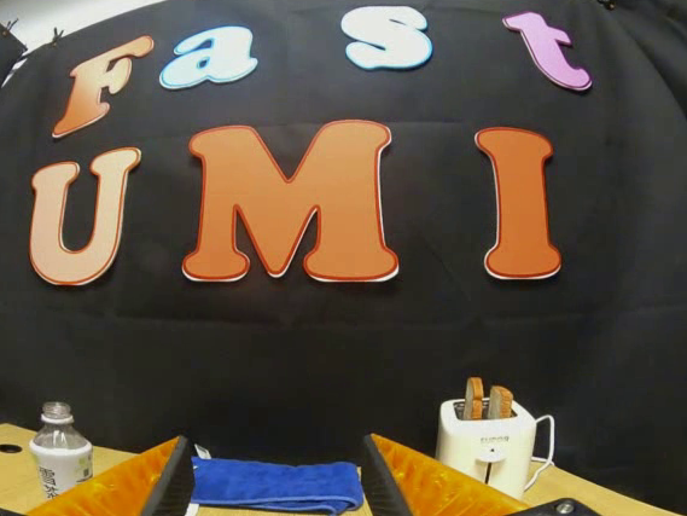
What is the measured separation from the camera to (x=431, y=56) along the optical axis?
648 mm

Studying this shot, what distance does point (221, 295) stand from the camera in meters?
0.560

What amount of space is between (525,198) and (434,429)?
0.426m

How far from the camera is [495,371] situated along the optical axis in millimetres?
535

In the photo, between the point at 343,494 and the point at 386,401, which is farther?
the point at 386,401

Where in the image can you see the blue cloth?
(274,486)

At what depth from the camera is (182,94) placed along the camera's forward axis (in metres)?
0.655

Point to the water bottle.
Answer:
(59,450)

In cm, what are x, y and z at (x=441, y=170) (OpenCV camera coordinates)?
(15.8, -15.4, 58.2)

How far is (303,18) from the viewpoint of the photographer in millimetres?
703

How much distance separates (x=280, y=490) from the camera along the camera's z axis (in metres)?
0.433

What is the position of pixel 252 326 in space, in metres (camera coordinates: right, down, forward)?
(-0.133, 0.117, 0.552)

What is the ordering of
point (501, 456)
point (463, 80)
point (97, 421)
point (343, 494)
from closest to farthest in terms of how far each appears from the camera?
point (501, 456)
point (343, 494)
point (97, 421)
point (463, 80)

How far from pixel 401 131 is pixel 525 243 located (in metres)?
0.282

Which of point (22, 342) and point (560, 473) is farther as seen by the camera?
point (22, 342)

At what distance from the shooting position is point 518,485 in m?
0.327

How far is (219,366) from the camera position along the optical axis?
544 mm

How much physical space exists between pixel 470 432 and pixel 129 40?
113.7cm

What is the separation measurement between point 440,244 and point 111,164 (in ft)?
1.991
